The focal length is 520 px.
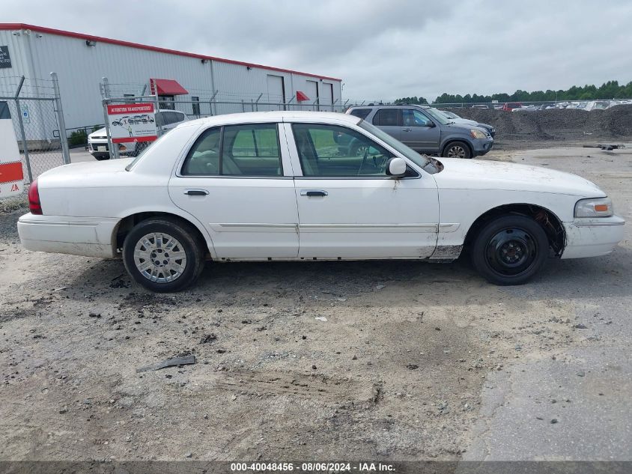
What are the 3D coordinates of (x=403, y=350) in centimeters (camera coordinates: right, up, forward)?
(65, -85, 390)

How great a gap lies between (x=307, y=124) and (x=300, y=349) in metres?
2.20

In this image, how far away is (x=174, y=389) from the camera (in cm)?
350

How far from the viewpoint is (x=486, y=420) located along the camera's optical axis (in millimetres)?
3040

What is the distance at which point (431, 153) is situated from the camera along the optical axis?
15154mm

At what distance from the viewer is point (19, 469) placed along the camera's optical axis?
110 inches

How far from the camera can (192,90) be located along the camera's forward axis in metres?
33.1

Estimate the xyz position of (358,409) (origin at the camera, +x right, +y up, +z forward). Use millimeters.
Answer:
(259, -1056, 3201)

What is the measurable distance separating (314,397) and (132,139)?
805 cm

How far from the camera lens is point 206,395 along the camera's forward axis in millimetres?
3403

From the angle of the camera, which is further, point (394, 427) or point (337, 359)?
point (337, 359)

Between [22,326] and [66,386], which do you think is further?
[22,326]

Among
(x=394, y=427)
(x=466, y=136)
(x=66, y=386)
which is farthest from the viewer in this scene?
(x=466, y=136)

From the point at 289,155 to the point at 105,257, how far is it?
6.93 ft

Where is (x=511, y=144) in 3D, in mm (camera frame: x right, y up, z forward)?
(9591, 4548, 25571)

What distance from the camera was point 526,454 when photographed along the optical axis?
2.75m

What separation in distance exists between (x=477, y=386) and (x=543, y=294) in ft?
6.07

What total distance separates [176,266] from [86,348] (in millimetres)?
1217

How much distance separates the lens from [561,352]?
12.4 ft

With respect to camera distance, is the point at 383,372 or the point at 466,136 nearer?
the point at 383,372

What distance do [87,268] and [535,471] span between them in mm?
5123

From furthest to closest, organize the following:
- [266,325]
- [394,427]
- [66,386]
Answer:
[266,325] > [66,386] > [394,427]

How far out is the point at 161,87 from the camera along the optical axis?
28.8 m
